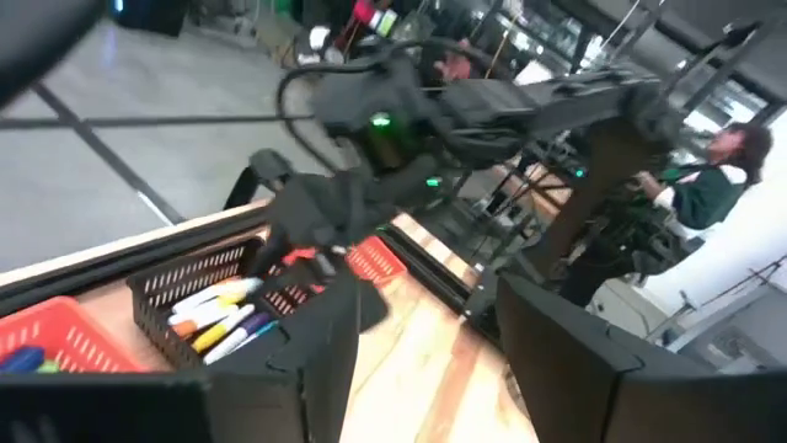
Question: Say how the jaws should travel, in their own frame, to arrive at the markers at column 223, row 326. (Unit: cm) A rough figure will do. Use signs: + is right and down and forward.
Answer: [-18, +17, +23]

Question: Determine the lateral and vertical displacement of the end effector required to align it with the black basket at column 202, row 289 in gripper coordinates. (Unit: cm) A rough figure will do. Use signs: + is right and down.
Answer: [-21, +15]

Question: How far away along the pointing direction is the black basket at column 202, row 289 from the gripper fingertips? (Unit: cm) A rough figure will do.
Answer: 27

